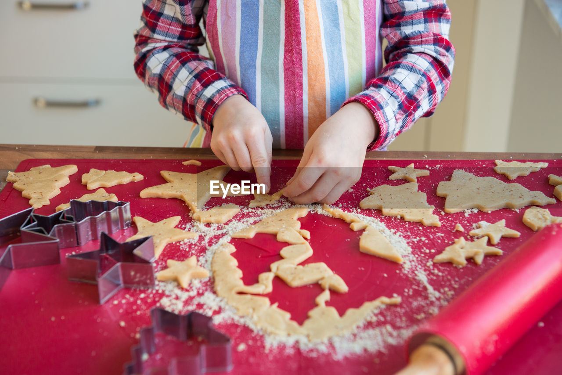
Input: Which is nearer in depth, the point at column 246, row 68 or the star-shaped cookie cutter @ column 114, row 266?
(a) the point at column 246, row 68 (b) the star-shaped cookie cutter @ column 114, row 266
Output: (b)
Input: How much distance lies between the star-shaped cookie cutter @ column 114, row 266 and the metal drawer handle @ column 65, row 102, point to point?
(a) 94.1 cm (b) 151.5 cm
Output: (a)
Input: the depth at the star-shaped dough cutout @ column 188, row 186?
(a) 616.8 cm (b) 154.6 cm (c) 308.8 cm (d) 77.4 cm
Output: (d)
